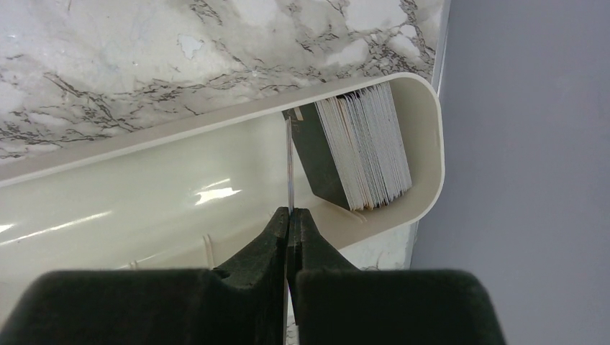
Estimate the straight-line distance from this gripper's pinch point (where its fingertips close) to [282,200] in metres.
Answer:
0.117

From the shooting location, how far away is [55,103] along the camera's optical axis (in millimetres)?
191

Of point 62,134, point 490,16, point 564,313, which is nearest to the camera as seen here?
point 62,134

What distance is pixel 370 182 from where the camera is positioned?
22.4 cm

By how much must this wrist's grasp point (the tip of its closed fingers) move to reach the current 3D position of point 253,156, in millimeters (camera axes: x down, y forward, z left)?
(-33, 98, 36)

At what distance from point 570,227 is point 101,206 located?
0.351 metres

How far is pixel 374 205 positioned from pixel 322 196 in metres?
0.045

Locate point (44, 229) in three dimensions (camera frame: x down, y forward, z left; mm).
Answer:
(37, 206, 176)

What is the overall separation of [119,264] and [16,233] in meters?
0.065

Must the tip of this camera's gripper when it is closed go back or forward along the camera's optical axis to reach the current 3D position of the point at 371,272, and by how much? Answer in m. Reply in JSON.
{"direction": "back", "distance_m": 0.115}

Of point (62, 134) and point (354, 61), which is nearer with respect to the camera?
point (62, 134)

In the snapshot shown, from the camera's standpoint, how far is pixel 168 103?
215mm

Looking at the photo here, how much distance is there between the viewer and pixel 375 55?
264mm

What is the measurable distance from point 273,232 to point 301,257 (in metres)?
0.024

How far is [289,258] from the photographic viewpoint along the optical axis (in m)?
0.087

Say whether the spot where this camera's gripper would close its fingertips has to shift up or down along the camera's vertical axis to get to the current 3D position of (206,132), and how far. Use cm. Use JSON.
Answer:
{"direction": "up", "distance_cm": 4.9}

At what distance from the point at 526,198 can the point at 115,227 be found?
13.21 inches

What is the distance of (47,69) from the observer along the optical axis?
18.6 centimetres

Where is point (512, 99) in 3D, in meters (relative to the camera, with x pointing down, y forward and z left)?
(-0.067, 0.276, -0.183)

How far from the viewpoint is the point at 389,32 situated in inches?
10.37

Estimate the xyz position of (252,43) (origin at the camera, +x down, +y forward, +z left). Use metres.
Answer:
(-0.095, 0.226, 0.040)

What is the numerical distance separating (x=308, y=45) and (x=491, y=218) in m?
0.235

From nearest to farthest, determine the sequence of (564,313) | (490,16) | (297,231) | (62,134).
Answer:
(297,231) < (62,134) < (564,313) < (490,16)

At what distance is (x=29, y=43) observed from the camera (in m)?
0.180

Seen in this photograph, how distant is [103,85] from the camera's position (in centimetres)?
19.8

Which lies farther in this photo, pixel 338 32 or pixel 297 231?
pixel 338 32

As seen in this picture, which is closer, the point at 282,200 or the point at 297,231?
the point at 297,231
